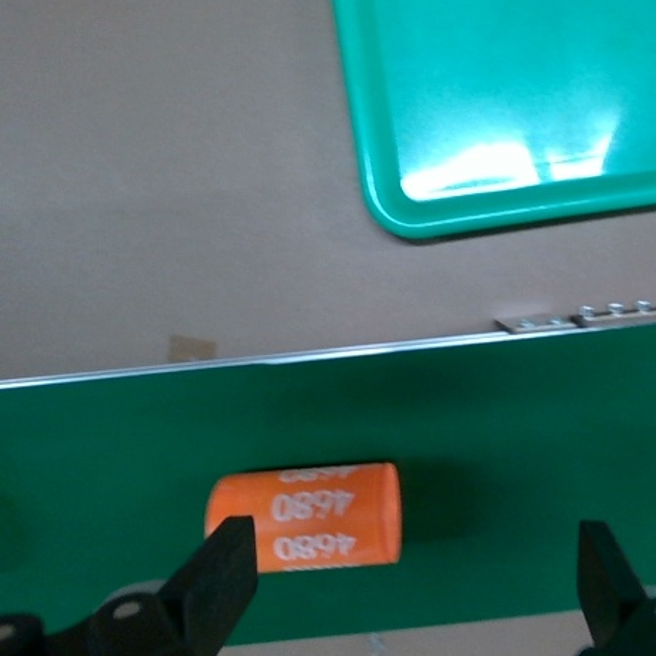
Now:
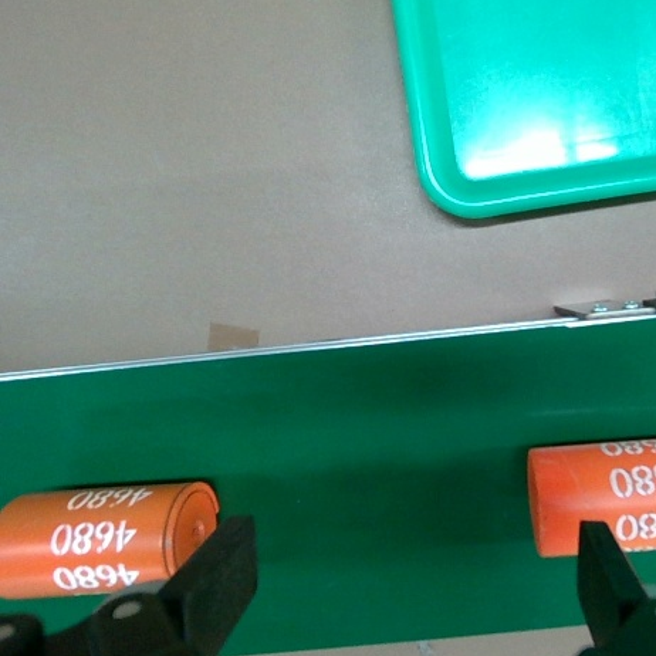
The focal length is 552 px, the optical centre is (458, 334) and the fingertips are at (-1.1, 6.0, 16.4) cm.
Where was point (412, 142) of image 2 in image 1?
[358, 167]
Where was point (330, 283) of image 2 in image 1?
[283, 297]
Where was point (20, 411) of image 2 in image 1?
out of view
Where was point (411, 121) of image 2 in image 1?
[356, 147]
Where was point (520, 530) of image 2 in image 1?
[473, 528]
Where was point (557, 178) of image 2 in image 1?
[494, 201]
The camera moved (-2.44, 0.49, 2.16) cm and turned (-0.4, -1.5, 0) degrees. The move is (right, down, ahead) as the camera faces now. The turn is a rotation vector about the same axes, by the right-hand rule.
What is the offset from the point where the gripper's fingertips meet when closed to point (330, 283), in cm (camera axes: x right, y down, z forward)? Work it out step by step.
In image 1: (283, 297)
Lens distortion: small
With the camera's turn undone = (283, 297) rotated by (0.4, 1.5, 0) degrees = (299, 293)
Shift in x = 299 − 330 = -31 px
Pixels from centre = 299 − 458 = -159 px
Depth = (focal length × move right − pixels from centre × move ahead) / shift = (552 × (-2.44) − (-159) × 2.16) / (-31) = (-1346.88 − (-343.44)) / (-31) = -1003.44 / (-31) = 32.4 cm
Right of the camera = (x − centre x) × depth / focal length = (330 − 458) × 32.4 / 552 = -7.5 cm
Down from the camera = (y − centre y) × depth / focal length = (283 − 334) × 32.4 / 552 = -3.0 cm
From the fingertips = (right, down, depth) − fingertips = (-7.5, -3.0, 32.4) − (-1.1, 6.0, 16.4) = (-6.4, -9.0, 16.0) cm
Between the fingers? no
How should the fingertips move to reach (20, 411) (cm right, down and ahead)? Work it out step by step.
In image 1: out of view, so can't triangulate
Depth ≈ 25.3 cm
Right of the camera ≈ -20.3 cm
Down from the camera ≈ 3.6 cm
From the fingertips = (right, down, depth) − fingertips = (-20.3, 3.6, 25.3) − (-1.1, 6.0, 16.4) = (-19.2, -2.4, 8.9) cm
Between the fingers? no
